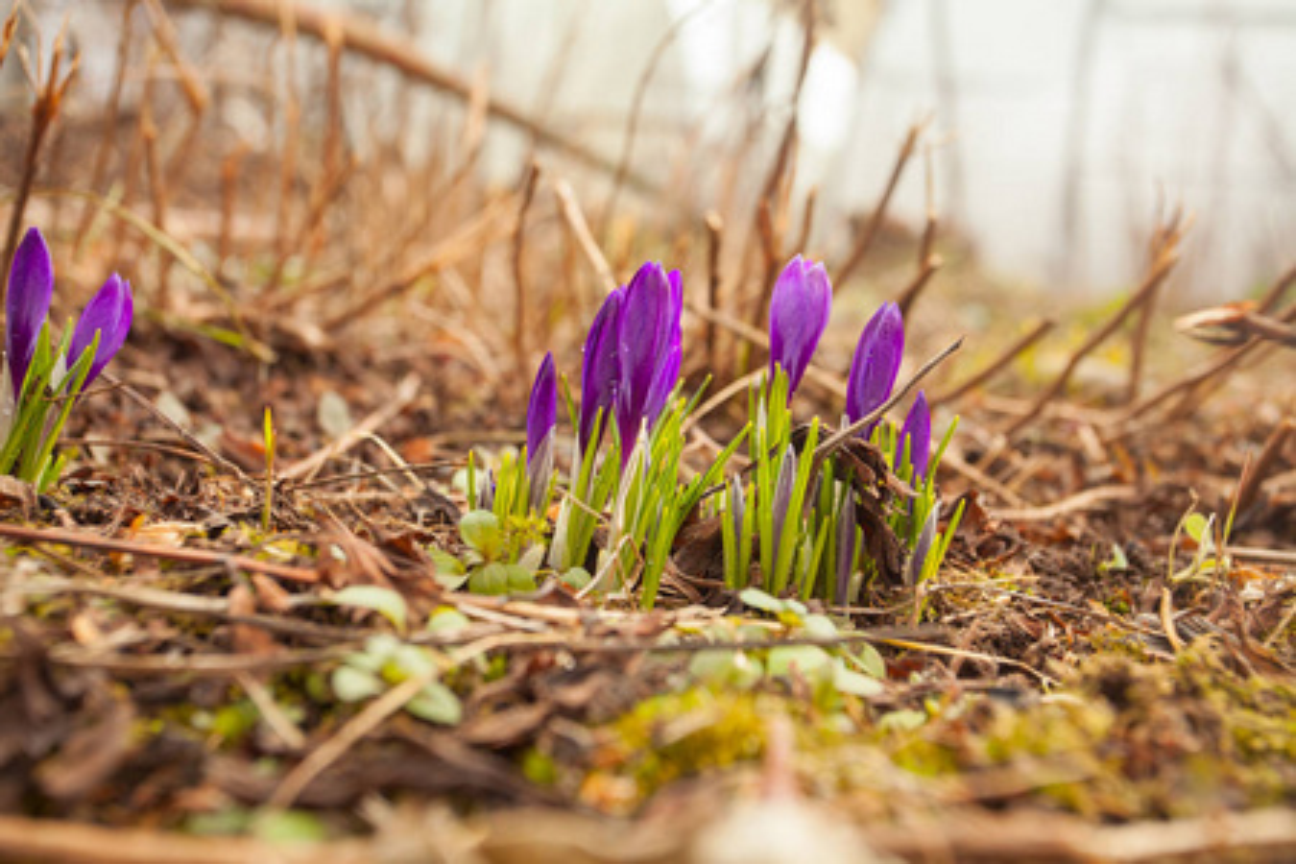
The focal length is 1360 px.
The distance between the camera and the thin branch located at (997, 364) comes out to 387 mm.
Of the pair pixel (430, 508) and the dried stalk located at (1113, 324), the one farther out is the dried stalk located at (1113, 324).
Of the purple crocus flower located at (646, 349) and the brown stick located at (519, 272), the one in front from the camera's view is the purple crocus flower.
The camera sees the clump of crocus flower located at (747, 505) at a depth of 263 mm.
